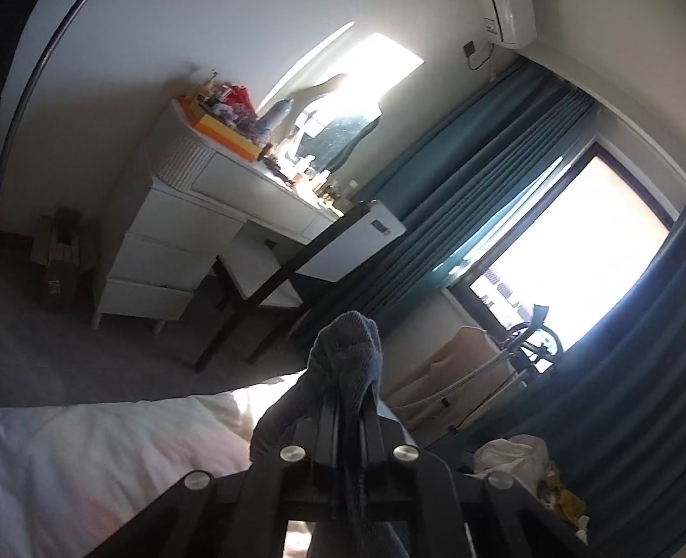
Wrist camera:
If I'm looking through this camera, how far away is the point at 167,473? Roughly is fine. About 8 in.
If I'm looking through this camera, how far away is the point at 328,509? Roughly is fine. About 2 in.
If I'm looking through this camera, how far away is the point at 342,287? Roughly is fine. About 66 in.
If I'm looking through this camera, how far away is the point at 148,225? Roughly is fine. About 28 in.
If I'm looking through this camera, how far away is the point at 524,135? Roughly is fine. About 54 in.
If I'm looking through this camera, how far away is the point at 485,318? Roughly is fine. About 59 in.
